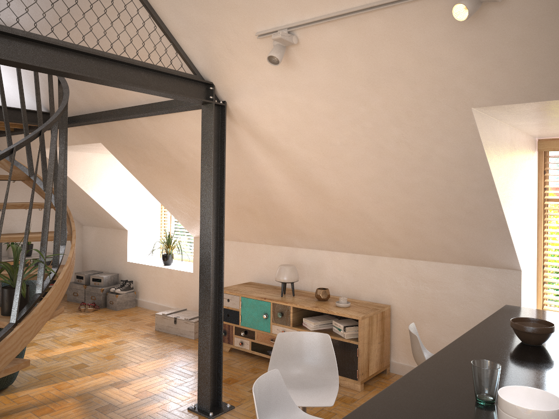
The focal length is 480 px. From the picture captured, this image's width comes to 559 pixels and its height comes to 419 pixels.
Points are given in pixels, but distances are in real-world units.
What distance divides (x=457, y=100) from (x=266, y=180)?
6.63 feet

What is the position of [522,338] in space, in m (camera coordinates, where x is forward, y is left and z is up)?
(2.49, -1.25, -0.77)

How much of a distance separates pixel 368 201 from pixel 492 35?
6.01 feet

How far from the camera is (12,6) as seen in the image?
3.94 metres

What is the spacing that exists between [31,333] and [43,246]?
0.54m

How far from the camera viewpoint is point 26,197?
7268mm

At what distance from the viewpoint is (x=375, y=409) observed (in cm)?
172

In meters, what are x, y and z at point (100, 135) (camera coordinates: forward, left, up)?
(5.10, 1.89, 0.57)

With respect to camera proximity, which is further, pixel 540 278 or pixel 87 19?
pixel 540 278

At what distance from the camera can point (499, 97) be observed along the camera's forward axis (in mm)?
2694

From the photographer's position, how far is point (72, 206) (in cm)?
739

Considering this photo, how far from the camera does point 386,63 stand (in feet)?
9.27

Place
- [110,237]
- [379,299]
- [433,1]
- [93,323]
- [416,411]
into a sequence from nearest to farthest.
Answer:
[416,411]
[433,1]
[379,299]
[93,323]
[110,237]

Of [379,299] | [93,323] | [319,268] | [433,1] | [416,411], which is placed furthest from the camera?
[93,323]

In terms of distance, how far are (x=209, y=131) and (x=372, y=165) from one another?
1258 millimetres

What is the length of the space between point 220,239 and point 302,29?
1712 mm

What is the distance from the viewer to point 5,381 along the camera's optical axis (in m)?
3.98

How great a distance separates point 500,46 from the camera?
245 centimetres

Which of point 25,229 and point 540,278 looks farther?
point 540,278

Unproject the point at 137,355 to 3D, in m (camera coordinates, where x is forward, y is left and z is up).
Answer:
(4.91, 1.44, -1.70)

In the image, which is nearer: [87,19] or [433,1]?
[433,1]

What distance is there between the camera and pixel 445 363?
7.23 feet

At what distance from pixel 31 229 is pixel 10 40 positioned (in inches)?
216
